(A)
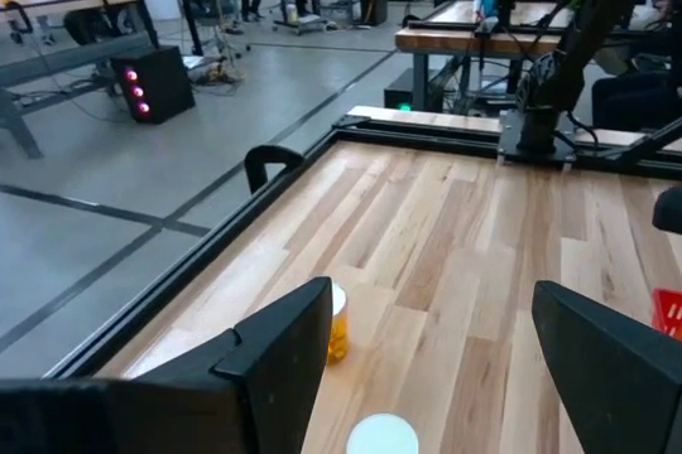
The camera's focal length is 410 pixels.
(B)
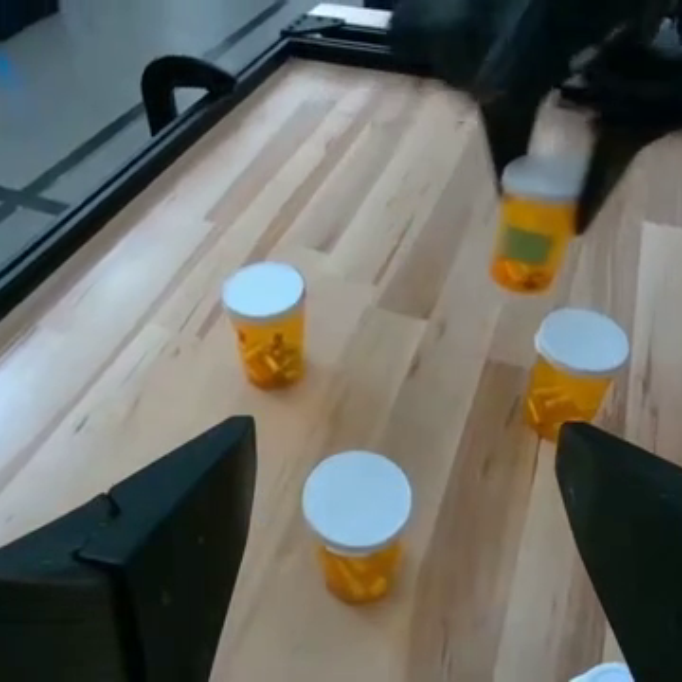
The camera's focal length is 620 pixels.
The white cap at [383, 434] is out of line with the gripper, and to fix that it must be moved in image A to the right.
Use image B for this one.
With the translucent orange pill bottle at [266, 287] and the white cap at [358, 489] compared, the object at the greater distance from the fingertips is the translucent orange pill bottle.
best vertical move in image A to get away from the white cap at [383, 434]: up
